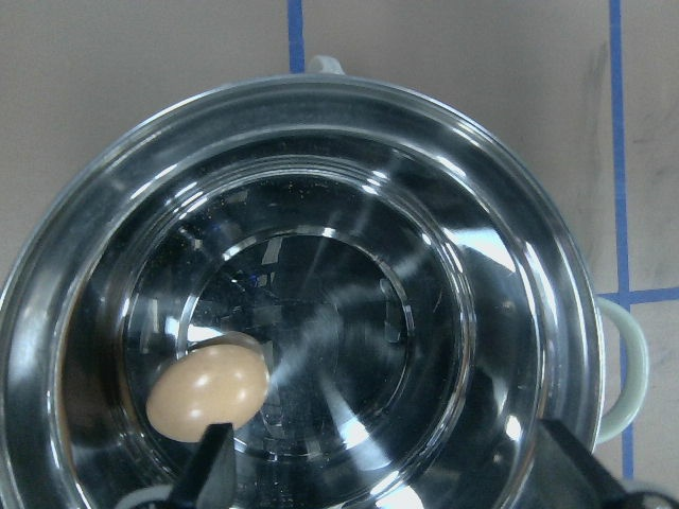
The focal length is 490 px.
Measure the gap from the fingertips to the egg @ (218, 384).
124 mm.
